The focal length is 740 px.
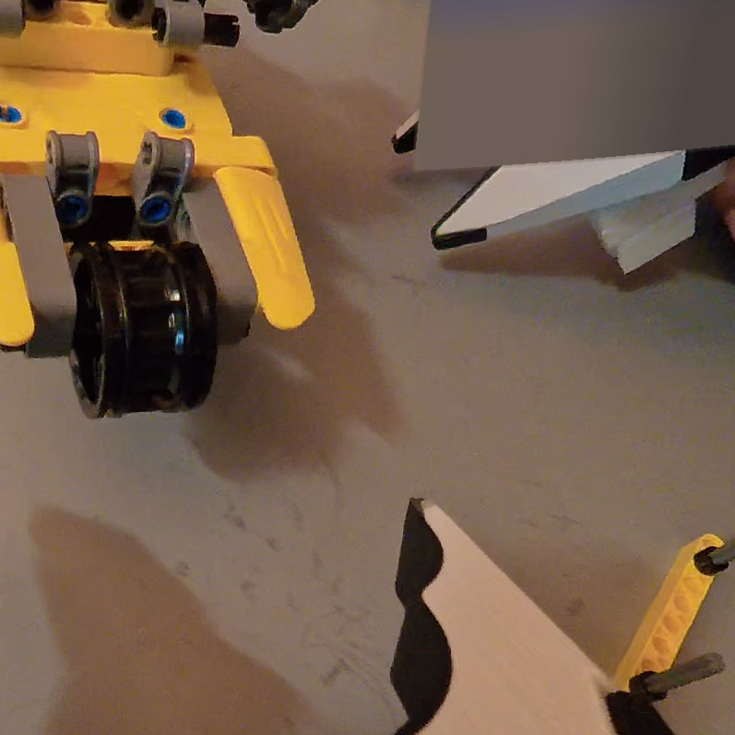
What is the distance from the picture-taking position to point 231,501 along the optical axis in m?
0.190

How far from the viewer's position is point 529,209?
0.832 ft

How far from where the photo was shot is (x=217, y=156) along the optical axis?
0.156 m

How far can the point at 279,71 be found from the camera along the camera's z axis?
318 millimetres

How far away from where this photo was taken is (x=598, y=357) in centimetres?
27.9

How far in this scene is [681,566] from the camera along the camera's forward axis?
0.227 m

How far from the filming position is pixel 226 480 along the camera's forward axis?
0.635ft

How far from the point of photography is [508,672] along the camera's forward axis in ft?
0.296
